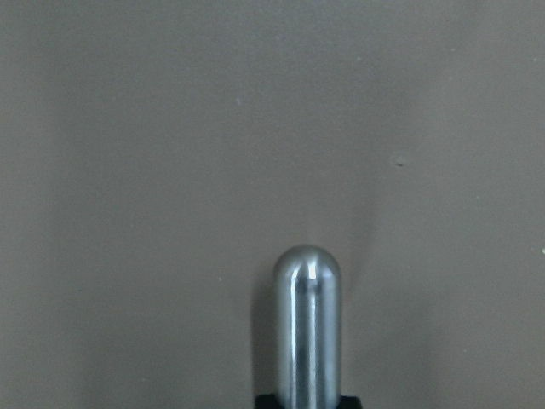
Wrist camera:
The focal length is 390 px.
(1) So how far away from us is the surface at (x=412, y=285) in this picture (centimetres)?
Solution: 18.1 centimetres
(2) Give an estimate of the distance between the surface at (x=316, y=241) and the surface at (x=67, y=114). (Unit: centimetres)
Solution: 11.6 centimetres
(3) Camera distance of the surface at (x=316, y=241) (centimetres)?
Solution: 17.4 centimetres
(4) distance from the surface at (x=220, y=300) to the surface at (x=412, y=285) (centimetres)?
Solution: 8.8 centimetres
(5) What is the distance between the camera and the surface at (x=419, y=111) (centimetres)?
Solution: 16.7 centimetres
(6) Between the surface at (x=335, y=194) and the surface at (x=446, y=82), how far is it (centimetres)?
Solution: 6.6 centimetres
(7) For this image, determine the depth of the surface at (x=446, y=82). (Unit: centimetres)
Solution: 16.6 centimetres
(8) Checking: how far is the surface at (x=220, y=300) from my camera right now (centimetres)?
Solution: 17.7 centimetres
